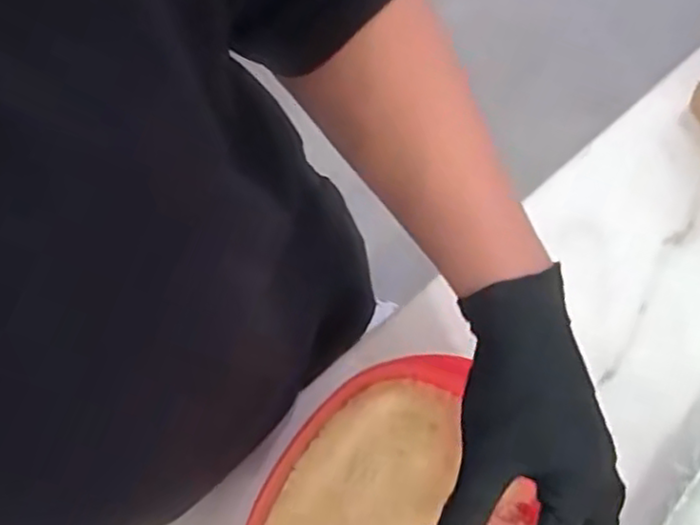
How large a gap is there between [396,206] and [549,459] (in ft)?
0.522

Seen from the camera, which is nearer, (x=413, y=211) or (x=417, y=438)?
(x=413, y=211)

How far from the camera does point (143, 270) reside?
0.284 metres

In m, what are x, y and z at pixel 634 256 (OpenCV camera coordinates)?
(0.236, -0.005, 0.563)

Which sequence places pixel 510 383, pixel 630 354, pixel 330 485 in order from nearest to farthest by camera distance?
pixel 510 383
pixel 330 485
pixel 630 354

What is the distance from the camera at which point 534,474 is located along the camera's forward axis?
0.342 m

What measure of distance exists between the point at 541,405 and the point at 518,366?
0.022 meters

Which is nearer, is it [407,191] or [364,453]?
[407,191]

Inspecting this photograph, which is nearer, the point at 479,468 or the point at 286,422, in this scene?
the point at 479,468

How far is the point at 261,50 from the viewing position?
1.248ft

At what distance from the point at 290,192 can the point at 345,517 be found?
230 mm

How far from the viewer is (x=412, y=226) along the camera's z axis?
1.290 ft

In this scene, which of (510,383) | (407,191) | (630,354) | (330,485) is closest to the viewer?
(510,383)

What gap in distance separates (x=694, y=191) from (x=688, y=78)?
0.315ft

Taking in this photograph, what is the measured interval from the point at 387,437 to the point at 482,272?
0.603ft

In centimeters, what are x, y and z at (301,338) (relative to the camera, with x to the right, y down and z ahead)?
(-3.3, 5.3, 49.0)

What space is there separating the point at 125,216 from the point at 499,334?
183mm

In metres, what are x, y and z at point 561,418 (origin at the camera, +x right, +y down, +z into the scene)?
(0.104, 0.077, 0.335)

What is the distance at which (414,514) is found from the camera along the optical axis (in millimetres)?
495

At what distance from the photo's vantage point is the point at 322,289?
52.2 cm

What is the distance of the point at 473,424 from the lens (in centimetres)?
35.4

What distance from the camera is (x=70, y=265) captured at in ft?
0.917

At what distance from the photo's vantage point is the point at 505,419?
34.4 cm
